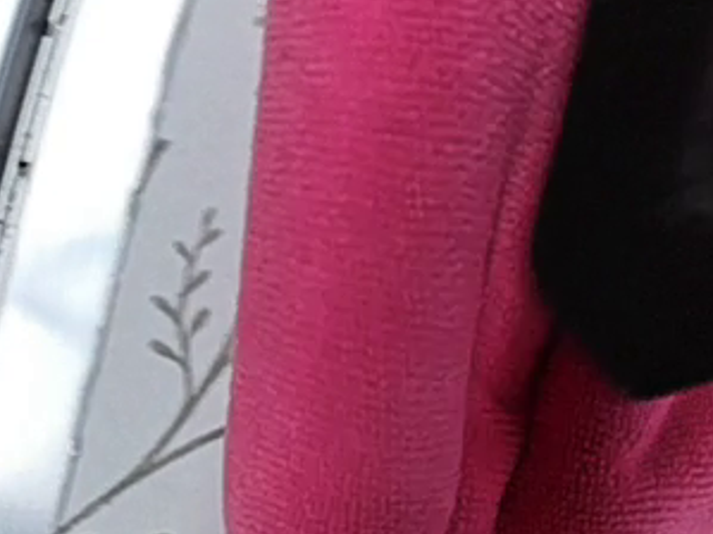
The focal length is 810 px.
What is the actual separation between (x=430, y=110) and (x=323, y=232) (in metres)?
0.014

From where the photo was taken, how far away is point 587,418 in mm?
92

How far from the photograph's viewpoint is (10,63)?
11.4 centimetres

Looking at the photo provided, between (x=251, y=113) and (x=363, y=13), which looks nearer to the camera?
(x=363, y=13)

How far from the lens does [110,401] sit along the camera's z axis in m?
0.105

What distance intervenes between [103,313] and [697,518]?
83 millimetres

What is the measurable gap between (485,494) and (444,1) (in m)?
0.056

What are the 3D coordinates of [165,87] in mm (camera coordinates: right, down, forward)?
(-25, -23, 103)

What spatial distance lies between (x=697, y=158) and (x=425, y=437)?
37 millimetres

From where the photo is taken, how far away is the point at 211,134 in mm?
104

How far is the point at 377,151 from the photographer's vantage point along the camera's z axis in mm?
67

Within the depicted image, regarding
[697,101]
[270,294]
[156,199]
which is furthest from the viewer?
[156,199]

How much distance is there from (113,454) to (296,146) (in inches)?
2.33

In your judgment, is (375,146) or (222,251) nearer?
(375,146)

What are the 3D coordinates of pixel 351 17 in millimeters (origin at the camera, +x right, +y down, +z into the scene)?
(0, -20, 65)

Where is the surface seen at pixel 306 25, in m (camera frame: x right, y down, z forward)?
(-0.004, -0.021, 0.067)

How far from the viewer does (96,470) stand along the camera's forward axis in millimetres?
106

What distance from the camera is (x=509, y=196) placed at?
0.069 metres

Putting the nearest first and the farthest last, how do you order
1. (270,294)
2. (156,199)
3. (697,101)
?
(697,101)
(270,294)
(156,199)

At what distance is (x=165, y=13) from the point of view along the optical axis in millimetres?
107

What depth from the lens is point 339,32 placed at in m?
0.065

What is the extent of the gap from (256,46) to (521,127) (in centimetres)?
4.9
